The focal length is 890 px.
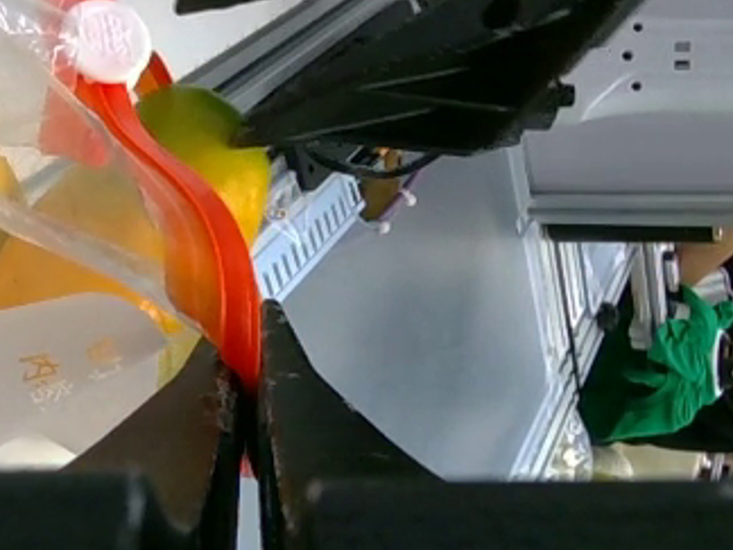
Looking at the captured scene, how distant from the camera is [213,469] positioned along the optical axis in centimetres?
8.1

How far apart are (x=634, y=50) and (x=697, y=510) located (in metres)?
0.530

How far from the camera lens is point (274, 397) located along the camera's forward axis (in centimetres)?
10.0

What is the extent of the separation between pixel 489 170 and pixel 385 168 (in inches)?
9.34

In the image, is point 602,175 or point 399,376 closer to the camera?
point 399,376

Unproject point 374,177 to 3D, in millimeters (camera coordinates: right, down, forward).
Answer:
(5, -69, 627)

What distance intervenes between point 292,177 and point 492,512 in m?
0.524

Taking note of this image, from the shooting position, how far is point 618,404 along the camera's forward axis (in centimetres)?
156.5

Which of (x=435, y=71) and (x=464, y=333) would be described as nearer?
(x=435, y=71)

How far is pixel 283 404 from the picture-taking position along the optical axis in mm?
99

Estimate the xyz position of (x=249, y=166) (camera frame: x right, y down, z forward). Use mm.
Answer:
(-34, -31, 251)

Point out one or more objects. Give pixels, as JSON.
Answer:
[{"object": "zipper", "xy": [186, 236]}]

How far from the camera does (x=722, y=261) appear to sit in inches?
62.72

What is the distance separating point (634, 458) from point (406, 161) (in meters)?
1.422

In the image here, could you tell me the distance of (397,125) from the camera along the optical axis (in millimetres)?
272

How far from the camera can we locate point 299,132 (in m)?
0.260

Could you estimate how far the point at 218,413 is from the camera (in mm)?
97

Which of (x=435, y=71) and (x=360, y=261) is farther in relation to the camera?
(x=360, y=261)
